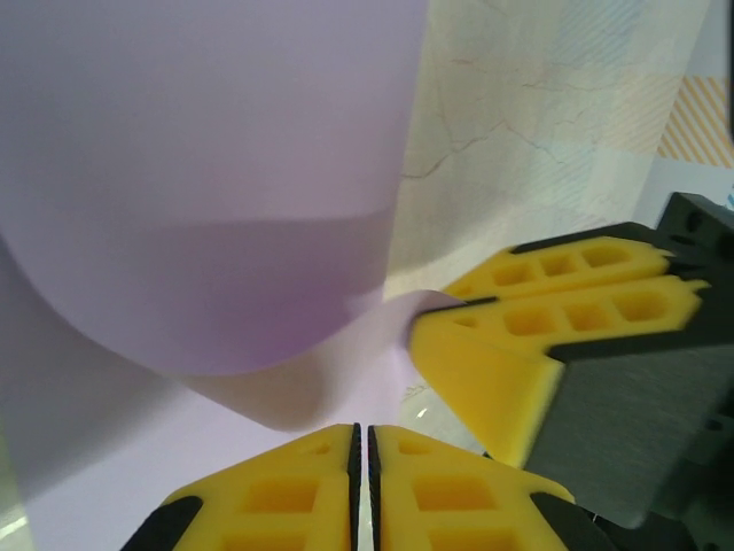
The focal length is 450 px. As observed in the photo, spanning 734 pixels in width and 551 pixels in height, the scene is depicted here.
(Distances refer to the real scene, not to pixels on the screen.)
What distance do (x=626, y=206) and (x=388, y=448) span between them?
47.2cm

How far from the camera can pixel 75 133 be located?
65mm

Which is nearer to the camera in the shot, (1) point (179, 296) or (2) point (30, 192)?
(2) point (30, 192)

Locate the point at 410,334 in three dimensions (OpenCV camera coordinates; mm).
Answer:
(14, 16, 126)

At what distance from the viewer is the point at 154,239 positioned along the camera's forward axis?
0.262ft

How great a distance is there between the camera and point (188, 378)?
0.097 meters

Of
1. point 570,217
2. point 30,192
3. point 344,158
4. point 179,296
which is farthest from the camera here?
point 570,217

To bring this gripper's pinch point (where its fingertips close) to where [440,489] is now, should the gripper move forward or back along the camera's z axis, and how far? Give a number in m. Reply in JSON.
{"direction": "back", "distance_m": 0.023}

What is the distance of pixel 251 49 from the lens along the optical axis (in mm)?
81

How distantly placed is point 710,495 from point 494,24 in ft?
0.470

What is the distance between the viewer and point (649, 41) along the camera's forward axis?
296 mm

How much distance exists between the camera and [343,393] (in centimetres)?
14.6

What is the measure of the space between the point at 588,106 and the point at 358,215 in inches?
7.60

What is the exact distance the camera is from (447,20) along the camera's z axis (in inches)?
4.81

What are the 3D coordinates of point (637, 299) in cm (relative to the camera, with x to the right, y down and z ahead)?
(6.3, 0.5, 10.2)

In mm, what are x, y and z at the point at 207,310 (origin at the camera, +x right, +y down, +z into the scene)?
(-32, 7, 94)

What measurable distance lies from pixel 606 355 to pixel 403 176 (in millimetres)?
72

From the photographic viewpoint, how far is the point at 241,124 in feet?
0.279

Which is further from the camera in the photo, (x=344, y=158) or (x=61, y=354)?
(x=344, y=158)

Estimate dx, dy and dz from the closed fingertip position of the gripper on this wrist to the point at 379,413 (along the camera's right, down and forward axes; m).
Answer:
(0.006, 0.017, 0.079)

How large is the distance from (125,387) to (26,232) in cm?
3.5

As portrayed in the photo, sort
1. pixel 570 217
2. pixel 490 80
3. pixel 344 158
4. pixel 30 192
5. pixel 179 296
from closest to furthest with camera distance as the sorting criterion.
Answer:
pixel 30 192, pixel 179 296, pixel 344 158, pixel 490 80, pixel 570 217

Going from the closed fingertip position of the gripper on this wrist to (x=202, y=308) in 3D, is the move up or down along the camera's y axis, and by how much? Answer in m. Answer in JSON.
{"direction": "up", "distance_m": 0.029}

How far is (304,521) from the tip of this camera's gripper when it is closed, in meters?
0.036

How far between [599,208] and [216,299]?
1.145 ft

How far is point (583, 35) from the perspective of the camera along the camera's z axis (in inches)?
7.97
